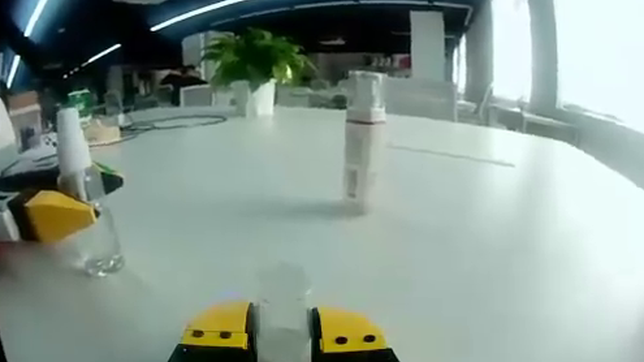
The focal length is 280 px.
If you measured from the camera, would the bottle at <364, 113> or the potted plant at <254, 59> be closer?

The closer one is the bottle.

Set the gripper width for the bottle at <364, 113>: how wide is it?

That'd be about 3 cm.

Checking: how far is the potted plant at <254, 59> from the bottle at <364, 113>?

69 cm or so.

